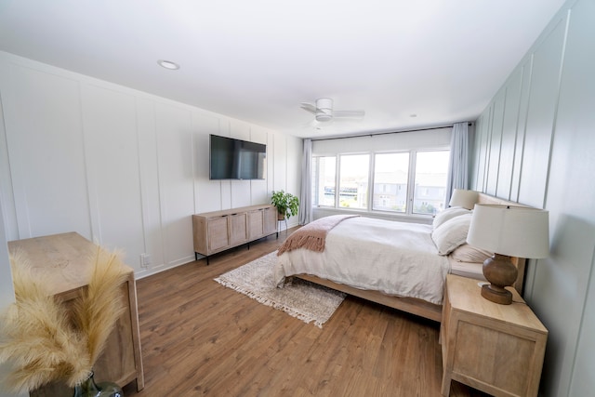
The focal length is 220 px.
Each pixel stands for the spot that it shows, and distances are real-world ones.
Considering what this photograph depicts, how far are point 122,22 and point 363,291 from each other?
3040 millimetres

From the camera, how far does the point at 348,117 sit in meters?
2.84

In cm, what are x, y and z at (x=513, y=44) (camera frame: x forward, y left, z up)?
(171, -169, 121)

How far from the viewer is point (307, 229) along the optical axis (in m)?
2.78

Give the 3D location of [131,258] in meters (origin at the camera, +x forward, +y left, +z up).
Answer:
(2.83, 2.15, -0.78)

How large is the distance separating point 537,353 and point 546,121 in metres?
1.41

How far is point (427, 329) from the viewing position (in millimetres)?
2051

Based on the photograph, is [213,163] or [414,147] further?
[414,147]

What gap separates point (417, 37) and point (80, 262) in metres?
2.84

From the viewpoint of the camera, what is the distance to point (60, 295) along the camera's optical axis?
1.05 meters

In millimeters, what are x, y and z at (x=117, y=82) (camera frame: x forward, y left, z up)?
(2516, 2074, 1340)

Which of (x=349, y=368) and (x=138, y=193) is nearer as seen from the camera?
(x=349, y=368)

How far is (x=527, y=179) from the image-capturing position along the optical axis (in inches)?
65.0

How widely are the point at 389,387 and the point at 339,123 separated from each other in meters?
3.74

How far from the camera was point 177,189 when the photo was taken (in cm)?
327

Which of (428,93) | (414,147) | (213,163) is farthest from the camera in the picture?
(414,147)

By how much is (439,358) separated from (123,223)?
3.58m

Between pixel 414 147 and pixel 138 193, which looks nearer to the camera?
pixel 138 193

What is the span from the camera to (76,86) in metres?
2.31

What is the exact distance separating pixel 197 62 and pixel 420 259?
9.09 ft

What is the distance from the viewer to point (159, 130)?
9.85ft

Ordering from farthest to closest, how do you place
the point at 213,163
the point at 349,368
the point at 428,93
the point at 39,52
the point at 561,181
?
1. the point at 213,163
2. the point at 428,93
3. the point at 39,52
4. the point at 349,368
5. the point at 561,181

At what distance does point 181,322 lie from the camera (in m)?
2.09
